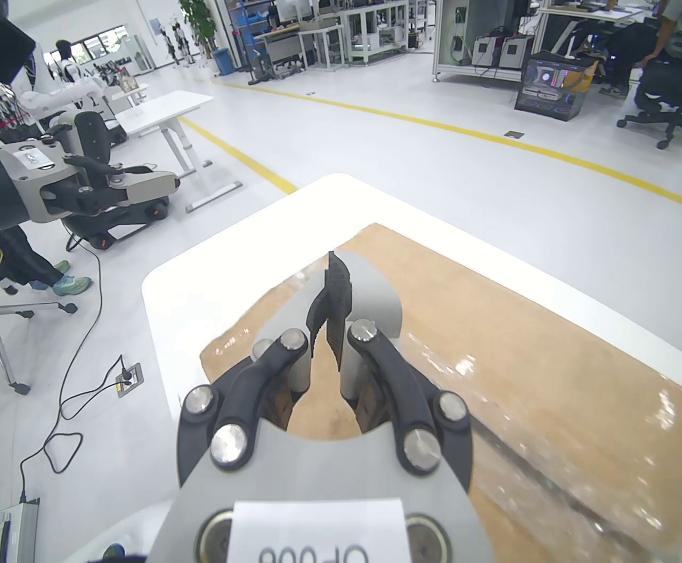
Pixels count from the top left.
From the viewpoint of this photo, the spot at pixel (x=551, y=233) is 1.19 m away.
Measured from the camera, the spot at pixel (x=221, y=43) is 4.96 m away.
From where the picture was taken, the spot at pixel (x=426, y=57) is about 3.80 m away.
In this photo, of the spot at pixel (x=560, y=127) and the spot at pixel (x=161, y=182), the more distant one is the spot at pixel (x=560, y=127).
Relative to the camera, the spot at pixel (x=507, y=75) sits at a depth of 2.30 m.
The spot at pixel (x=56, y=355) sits 1.27 m from the camera.
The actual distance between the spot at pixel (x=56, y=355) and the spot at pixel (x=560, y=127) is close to 3.64 m.
